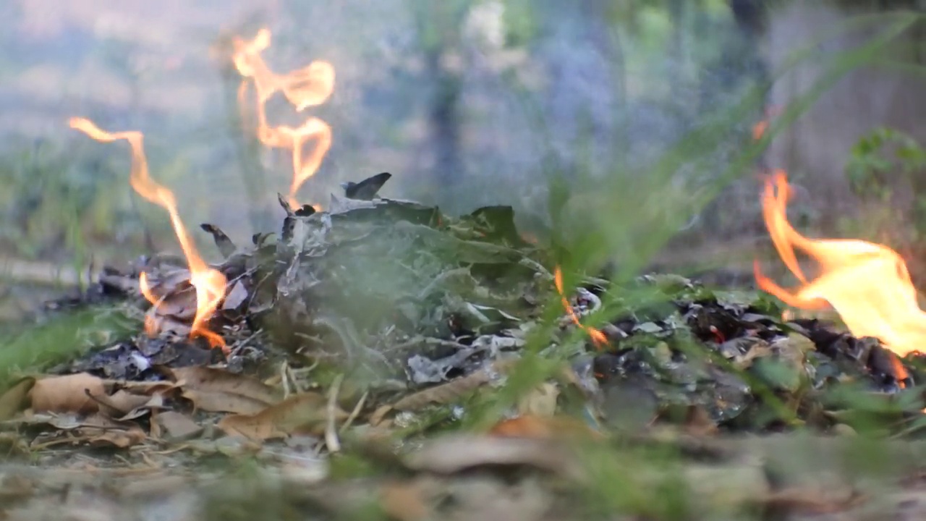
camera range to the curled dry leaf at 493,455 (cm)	76
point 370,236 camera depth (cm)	126
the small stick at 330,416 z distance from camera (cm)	103
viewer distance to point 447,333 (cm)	120
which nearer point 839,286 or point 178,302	point 839,286
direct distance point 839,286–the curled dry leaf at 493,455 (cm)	48
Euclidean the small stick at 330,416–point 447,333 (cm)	19
